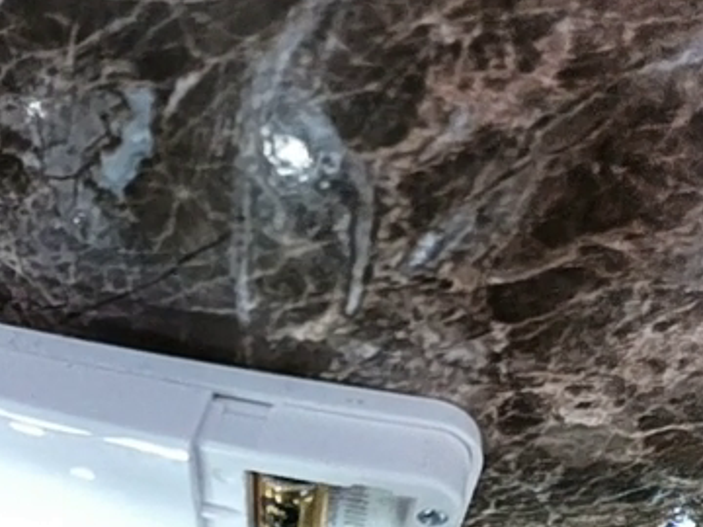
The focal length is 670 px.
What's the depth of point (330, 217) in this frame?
In this image, the depth of point (330, 217) is roughly 73 mm.
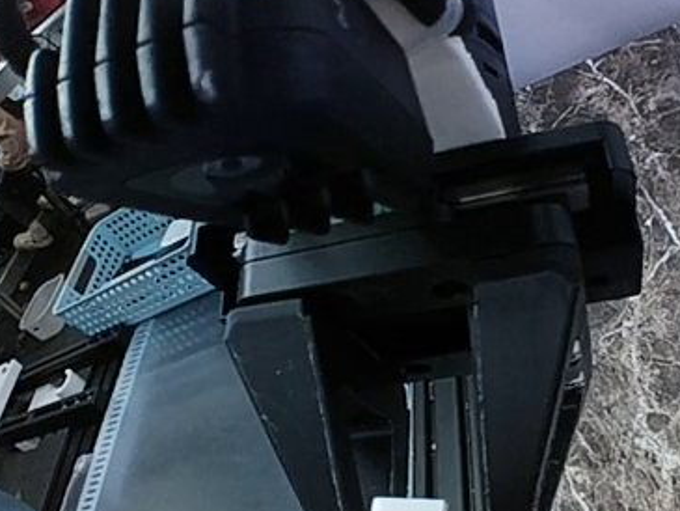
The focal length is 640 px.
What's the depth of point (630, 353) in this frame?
In this image, the depth of point (630, 353) is roughly 432 mm.
